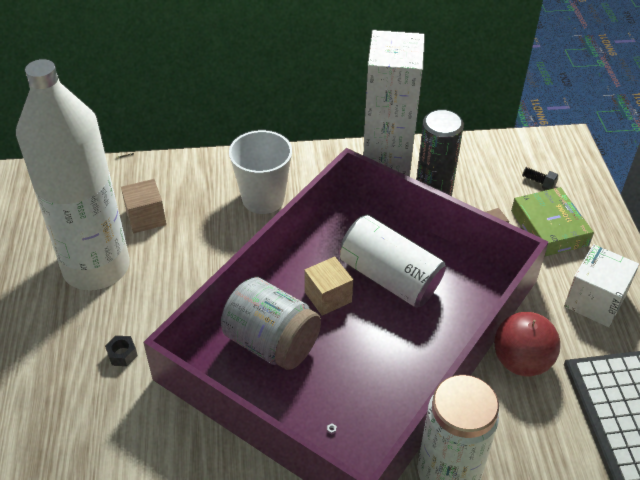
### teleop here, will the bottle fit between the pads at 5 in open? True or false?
true

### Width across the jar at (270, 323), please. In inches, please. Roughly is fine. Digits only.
3

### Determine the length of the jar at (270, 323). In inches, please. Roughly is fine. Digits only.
4

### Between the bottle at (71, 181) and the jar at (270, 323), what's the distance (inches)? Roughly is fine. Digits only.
11

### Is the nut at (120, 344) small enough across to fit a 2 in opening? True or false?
true

